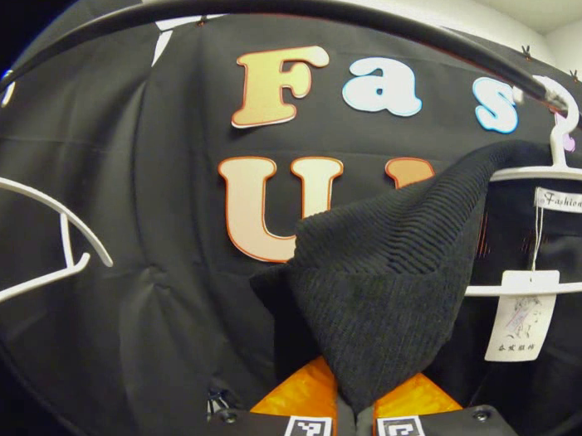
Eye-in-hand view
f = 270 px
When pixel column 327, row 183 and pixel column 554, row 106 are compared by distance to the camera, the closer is pixel column 554, row 106.
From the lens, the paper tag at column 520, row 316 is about one hundred thirty millimetres away.
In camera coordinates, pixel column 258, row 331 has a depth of seven hundred eighty-seven millimetres.
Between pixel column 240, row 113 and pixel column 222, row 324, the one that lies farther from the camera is pixel column 222, row 324.
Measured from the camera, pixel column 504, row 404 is one hundred twenty-two millimetres away.
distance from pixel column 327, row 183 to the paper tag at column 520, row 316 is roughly five hundred ninety millimetres
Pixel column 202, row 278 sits eight hundred five millimetres from the camera.
